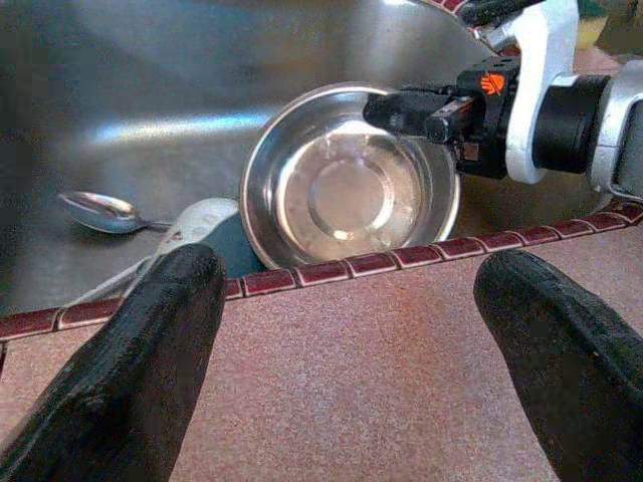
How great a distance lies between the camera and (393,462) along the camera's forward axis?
4.33 inches

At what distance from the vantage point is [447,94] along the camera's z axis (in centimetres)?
21.8

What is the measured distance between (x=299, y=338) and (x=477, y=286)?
0.058 meters

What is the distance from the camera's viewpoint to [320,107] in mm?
280

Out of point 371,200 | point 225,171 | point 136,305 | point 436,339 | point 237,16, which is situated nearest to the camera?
point 136,305

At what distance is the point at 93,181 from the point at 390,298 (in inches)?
12.97

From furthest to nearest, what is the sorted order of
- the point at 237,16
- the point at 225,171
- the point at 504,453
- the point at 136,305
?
the point at 225,171 → the point at 237,16 → the point at 504,453 → the point at 136,305

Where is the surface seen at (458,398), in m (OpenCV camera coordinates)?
(0.041, 0.049, 0.123)

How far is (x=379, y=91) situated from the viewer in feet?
0.874

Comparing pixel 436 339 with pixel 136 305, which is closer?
pixel 136 305

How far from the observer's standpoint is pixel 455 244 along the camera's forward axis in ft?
0.548

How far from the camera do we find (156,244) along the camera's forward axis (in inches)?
13.25

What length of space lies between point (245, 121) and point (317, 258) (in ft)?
0.717

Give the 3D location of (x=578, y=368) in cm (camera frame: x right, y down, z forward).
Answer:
(4.3, 2.2, 6.7)

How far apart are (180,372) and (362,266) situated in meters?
0.091

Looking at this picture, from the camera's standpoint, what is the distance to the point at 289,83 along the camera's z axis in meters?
0.425

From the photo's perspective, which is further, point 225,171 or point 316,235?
point 225,171

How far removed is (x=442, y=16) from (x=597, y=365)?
0.386 metres

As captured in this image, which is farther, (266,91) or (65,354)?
(266,91)

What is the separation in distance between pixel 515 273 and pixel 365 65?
38.5cm

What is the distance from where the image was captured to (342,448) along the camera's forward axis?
0.364 ft

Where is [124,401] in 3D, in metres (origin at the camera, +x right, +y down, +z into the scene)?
(-0.028, 0.023, 0.057)

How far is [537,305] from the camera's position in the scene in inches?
3.12
